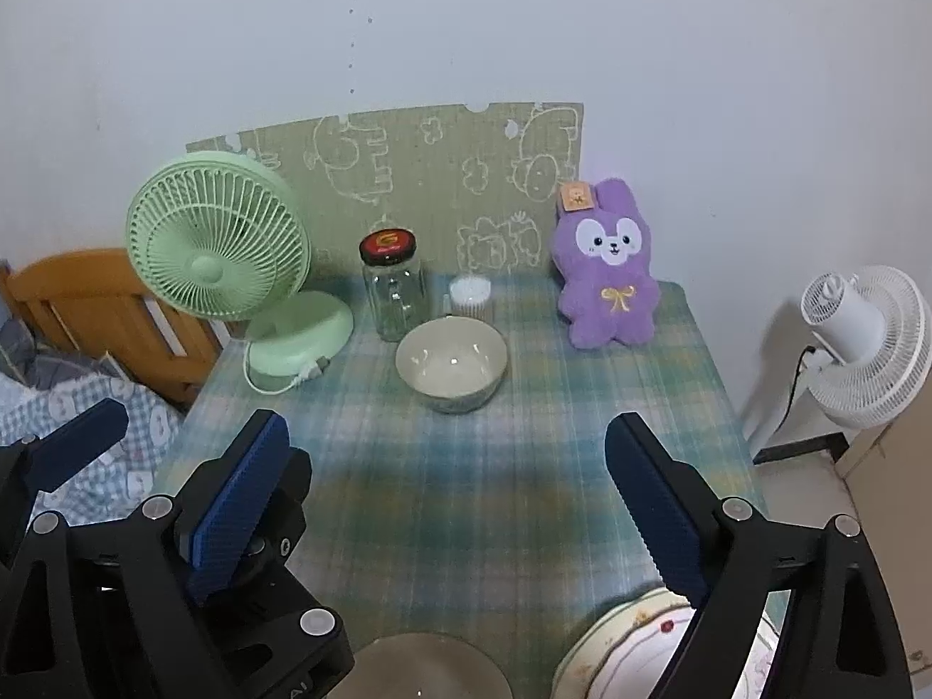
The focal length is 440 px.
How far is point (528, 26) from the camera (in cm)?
45.4
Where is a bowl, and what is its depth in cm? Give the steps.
Pixel: (454, 360)
Edge pixels: (418, 395), (488, 325)
Apparent size = √((488 - 418)² + (395 - 325)²) = 99 px
True size ≈ 11.3 cm
Distance from the camera = focal length × true size / apparent size = 440 × 11.3 / 99 = 50.2 cm
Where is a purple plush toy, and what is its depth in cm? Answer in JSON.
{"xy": [600, 248], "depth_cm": 52.2}
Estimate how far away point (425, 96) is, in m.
0.522
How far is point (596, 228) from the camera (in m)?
0.528
